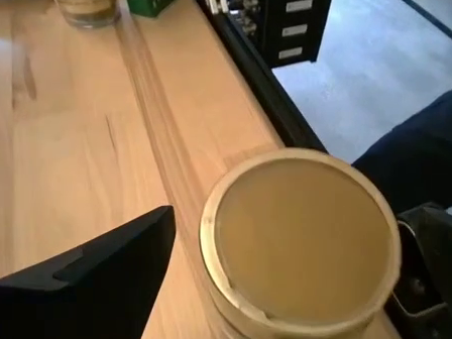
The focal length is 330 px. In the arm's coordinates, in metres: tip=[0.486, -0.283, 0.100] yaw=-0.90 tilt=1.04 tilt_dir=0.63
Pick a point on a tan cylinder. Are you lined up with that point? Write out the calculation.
Tan cylinder: pixel (297, 240)
Where the gripper would land if it went straight down: (287, 222)
Gap right in the image ≈ 0.001 m
Gap up in the image ≈ -0.012 m
Image right, in the arm's axes = (cos(yaw), sin(yaw)) = (cos(-0.90), sin(-0.90)) = (0.622, -0.783)
Image up, in the arm's axes = (-sin(yaw), cos(yaw)) = (0.783, 0.622)
Move = gap right × image right + gap up × image up = 0.001 × (0.622, -0.783) + (-0.012) × (0.783, 0.622) = (-0.009, -0.008) m
Goal = tip + move = (0.486, -0.283) + (-0.009, -0.008) = (0.477, -0.291) m
Length of the move = √((-0.009)² + (-0.008)²) = 0.012 m
Lined up (within 0.02 m)? 0.012 < 0.02, so yes
